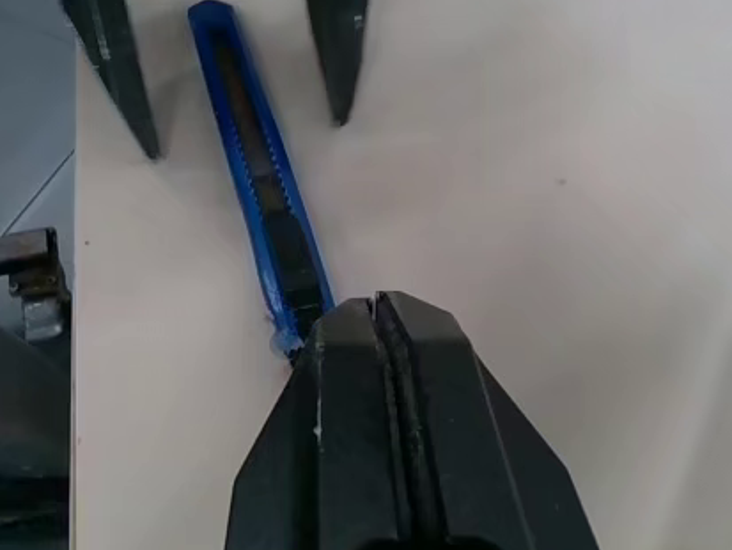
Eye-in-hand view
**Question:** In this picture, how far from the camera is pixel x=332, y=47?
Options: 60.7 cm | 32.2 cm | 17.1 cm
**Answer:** 17.1 cm

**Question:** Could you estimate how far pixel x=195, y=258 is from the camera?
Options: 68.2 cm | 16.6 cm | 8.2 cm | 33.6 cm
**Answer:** 16.6 cm

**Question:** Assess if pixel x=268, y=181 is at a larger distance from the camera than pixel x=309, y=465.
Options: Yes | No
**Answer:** Yes

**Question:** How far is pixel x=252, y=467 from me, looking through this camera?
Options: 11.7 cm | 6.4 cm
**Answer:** 6.4 cm

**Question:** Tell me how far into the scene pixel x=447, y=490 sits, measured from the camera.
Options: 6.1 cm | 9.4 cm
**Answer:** 6.1 cm

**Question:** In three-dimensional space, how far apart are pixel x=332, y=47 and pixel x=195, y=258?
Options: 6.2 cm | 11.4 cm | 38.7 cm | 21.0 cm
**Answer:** 6.2 cm

